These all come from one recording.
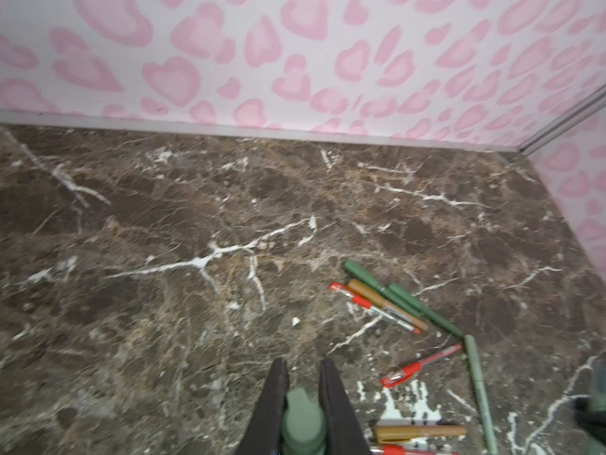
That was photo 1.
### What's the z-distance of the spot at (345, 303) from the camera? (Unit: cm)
Approx. 36.8 cm.

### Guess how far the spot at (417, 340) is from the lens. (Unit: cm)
Approx. 38.0 cm.

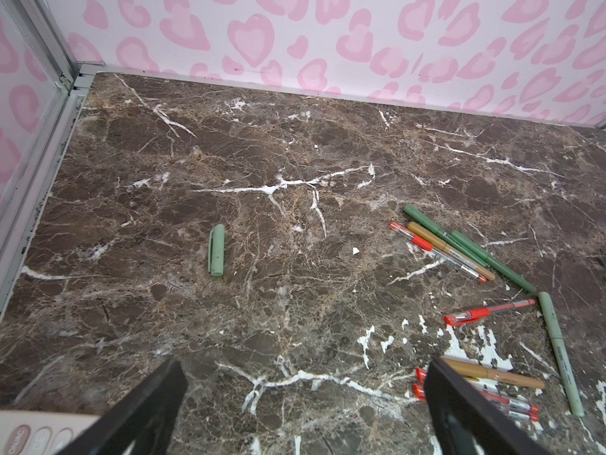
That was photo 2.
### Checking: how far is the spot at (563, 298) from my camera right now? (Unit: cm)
Approx. 37.8 cm.

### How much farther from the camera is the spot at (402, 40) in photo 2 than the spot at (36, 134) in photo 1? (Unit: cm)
11.2 cm.

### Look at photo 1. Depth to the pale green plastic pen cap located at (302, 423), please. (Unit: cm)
Approx. 6.8 cm.

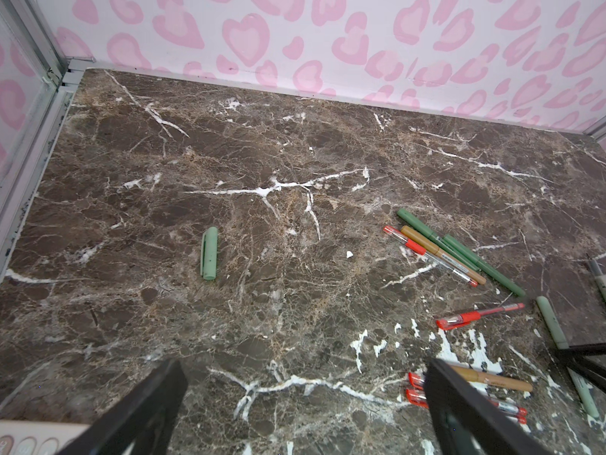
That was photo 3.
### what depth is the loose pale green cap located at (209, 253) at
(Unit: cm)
Approx. 28.9 cm.

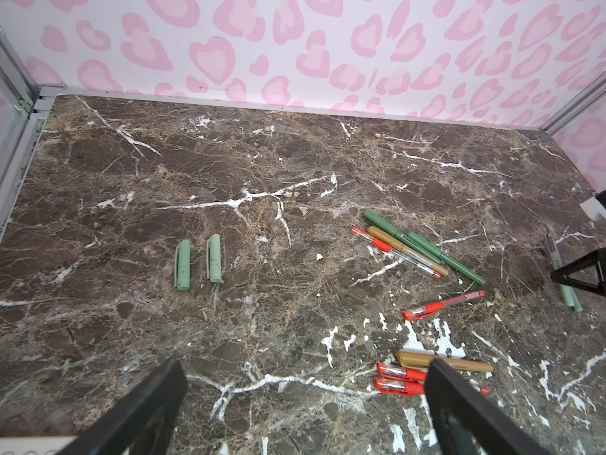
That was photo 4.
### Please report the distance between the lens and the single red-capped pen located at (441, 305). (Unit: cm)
Approx. 36.1 cm.

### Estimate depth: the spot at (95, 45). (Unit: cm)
Approx. 38.5 cm.

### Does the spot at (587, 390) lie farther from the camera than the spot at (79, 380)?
Yes.

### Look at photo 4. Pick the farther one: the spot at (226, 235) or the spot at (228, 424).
The spot at (226, 235).

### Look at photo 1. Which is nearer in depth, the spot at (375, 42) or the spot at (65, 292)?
The spot at (65, 292).

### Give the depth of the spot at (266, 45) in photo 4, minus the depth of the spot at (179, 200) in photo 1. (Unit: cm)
7.7 cm.

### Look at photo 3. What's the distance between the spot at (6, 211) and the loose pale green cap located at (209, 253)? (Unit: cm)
Approx. 22.6 cm.

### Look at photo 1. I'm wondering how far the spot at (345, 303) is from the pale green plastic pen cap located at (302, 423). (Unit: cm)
Approx. 31.1 cm.

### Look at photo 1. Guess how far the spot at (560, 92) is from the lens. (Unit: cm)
Approx. 56.5 cm.

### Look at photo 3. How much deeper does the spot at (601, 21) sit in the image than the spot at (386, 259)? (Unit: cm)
Approx. 9.3 cm.

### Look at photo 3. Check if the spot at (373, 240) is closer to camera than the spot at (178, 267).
No.

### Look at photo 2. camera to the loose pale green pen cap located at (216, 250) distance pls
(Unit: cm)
Approx. 29.4 cm.

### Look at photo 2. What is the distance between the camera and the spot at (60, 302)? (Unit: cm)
Approx. 25.1 cm.

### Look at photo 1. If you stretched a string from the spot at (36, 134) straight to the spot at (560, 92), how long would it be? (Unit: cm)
Approx. 96.4 cm.

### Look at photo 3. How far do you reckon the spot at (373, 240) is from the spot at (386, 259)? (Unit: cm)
Approx. 2.9 cm.

